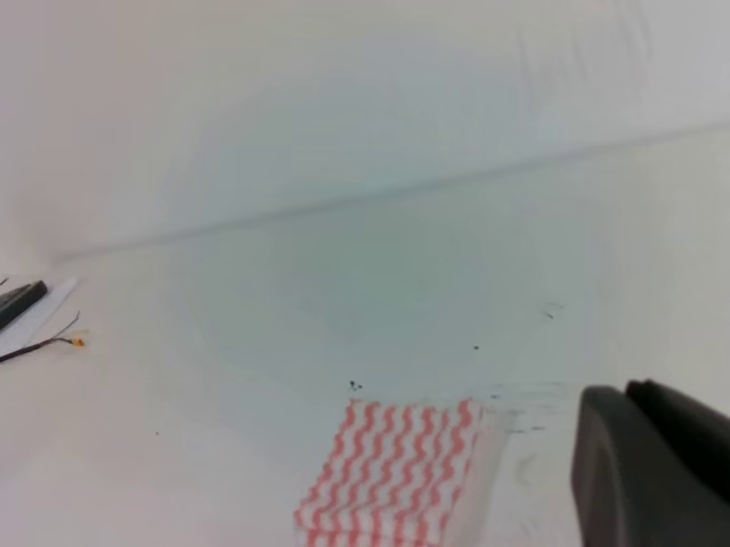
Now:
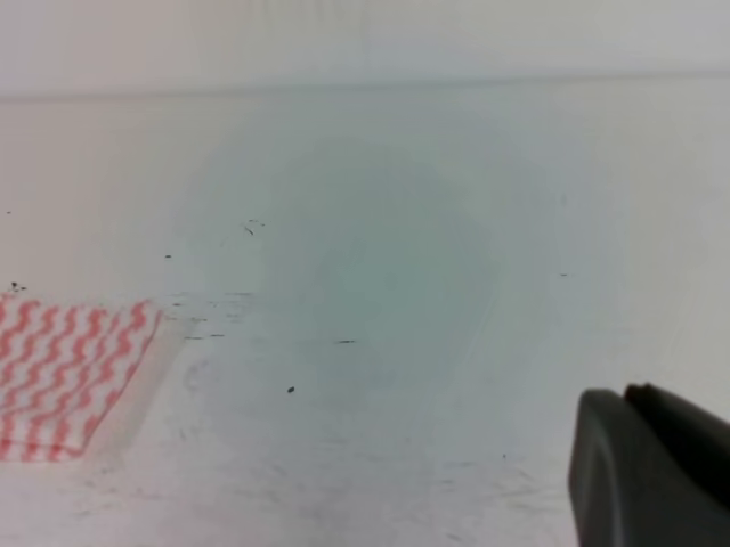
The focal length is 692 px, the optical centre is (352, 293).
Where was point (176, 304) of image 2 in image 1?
[493, 398]
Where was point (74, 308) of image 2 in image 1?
[409, 407]
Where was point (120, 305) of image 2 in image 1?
[446, 402]
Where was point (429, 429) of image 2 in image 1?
out of view
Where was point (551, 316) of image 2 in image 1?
out of view
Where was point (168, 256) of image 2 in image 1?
[477, 349]
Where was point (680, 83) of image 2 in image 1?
out of view
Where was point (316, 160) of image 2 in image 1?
[602, 228]
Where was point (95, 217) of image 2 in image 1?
[407, 315]
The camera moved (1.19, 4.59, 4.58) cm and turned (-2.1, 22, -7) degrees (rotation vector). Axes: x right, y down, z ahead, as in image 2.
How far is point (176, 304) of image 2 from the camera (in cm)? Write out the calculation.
Match in image 1: (493, 398)
Lens distortion: small
With the camera's turn undone = (493, 398) rotated by (2.1, -22, 7) degrees = (212, 372)
Disparity in y = 372 − 304 = 68 px
Pixels from centre = 372 − 293 = 79 px
Depth = (focal length × move down − pixels from centre × move ahead) ÷ disparity = (692 × 4.59 − 79 × 4.58) ÷ 68 = (3176.28 − 361.82) ÷ 68 = 2814.46 ÷ 68 = 41.4 cm
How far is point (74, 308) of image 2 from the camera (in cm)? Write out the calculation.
Match in image 1: (409, 407)
Lens distortion: small
With the camera's turn undone = (409, 407) rotated by (2.1, -22, 7) degrees = (124, 375)
Disparity in y = 375 − 308 = 67 px
Pixels from centre = 375 − 293 = 82 px
Depth = (focal length × move down − pixels from centre × move ahead) ÷ disparity = (692 × 4.59 − 82 × 4.58) ÷ 67 = (3176.28 − 375.56) ÷ 67 = 2800.72 ÷ 67 = 41.8 cm
